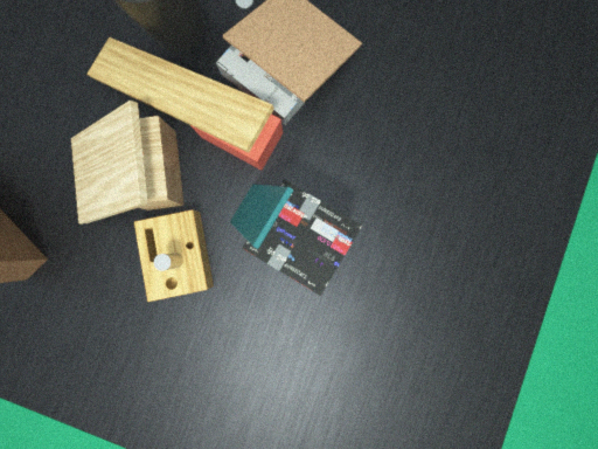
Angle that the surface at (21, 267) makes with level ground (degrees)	90 degrees
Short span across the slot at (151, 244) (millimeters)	8 millimetres
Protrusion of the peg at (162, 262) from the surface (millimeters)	32 millimetres
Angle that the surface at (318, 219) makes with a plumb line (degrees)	90 degrees
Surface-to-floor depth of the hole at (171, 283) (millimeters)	14 millimetres
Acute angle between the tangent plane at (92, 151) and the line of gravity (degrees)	56 degrees
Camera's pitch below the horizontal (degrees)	86 degrees
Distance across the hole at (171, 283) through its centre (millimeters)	12 millimetres
